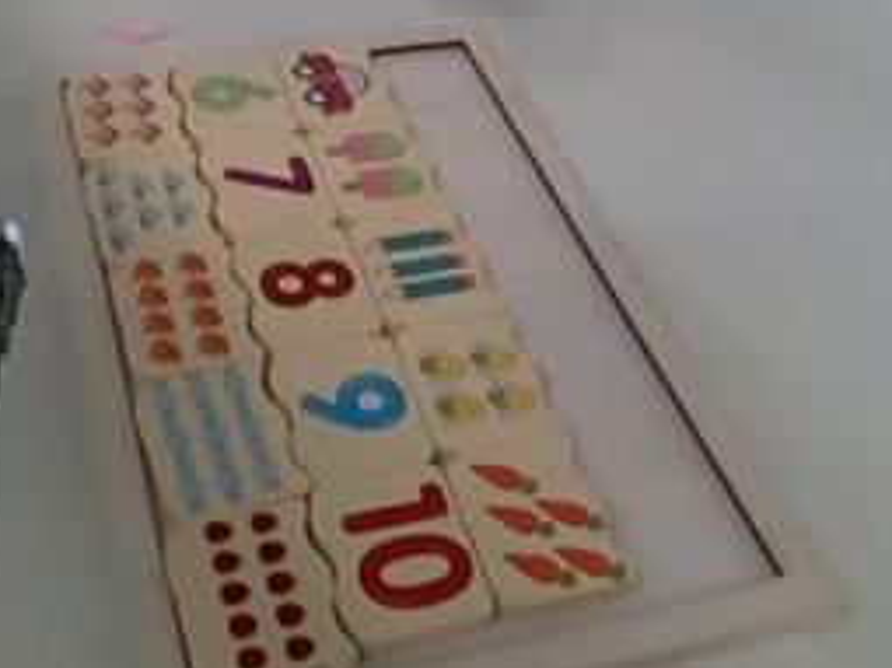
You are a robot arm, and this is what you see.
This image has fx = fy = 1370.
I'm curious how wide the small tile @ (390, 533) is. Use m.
Roughly 0.025 m.
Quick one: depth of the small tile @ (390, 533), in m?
Roughly 0.257 m.
